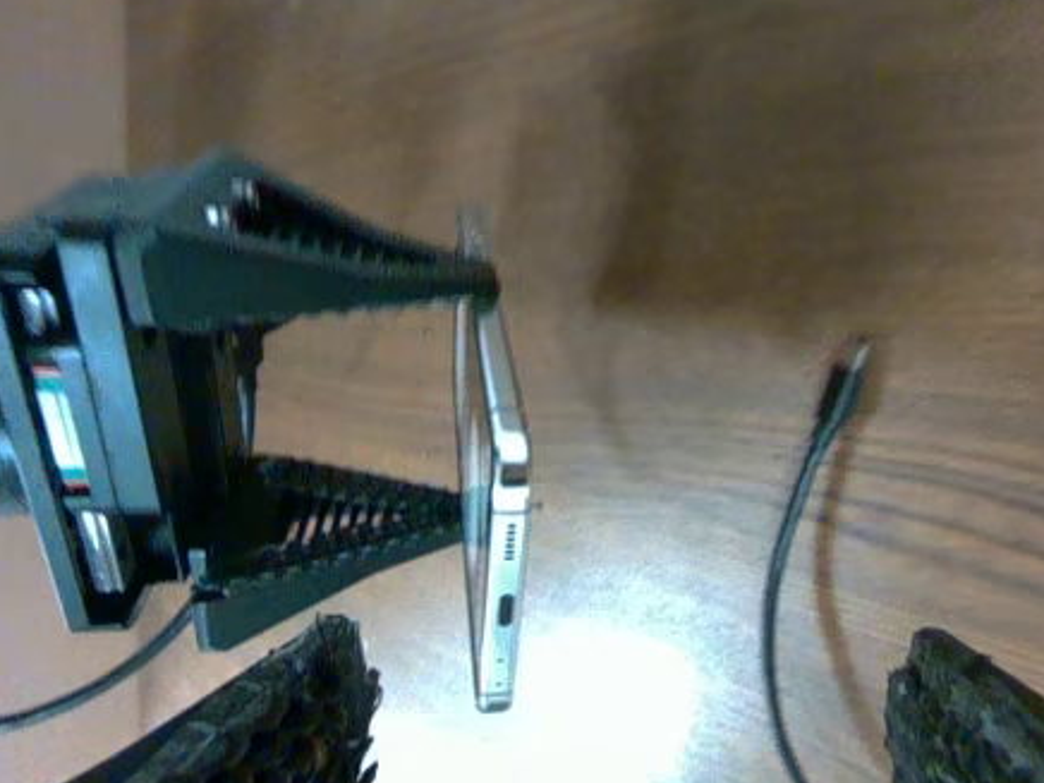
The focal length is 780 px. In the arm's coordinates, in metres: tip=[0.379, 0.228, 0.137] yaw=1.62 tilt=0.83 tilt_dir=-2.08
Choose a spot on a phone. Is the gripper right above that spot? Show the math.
Phone: pixel (489, 413)
Going straight down, the gripper lands at: (1020, 499)
Gap right in the image ≈ -0.061 m
Gap up in the image ≈ 0.026 m
Image right, in the arm's axes = (cos(yaw), sin(yaw)) = (cos(1.62), sin(1.62)) = (-0.049, 0.999)
Image up, in the arm's axes = (-sin(yaw), cos(yaw)) = (-0.999, -0.049)
Move = gap right · image right + gap up · image up = -0.061 · (-0.049, 0.999) + 0.026 · (-0.999, -0.049) = (-0.023, -0.062) m
New position = tip + move = (0.379, 0.228) + (-0.023, -0.062) = (0.356, 0.166) m
Length of the move = √((-0.023)² + (-0.062)²) = 0.066 m
Lined up (within 0.02 m)? 0.066 ≥ 0.02, so no
